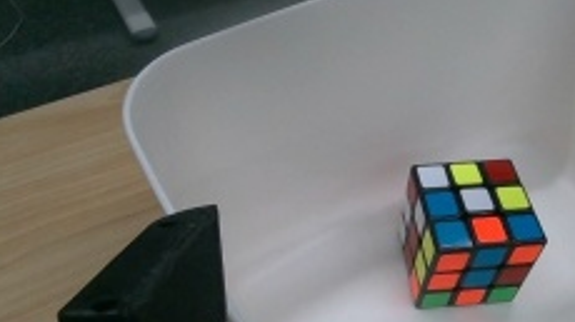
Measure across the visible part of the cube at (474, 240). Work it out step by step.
True size ≈ 7.7 cm
Edge pixels: (468, 160), (479, 302)
Size in the image = sqrt((479 - 468)^2 + (302 - 160)^2) = 142 px
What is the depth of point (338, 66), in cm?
24.9
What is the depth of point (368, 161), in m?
0.310
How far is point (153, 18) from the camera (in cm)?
152.6
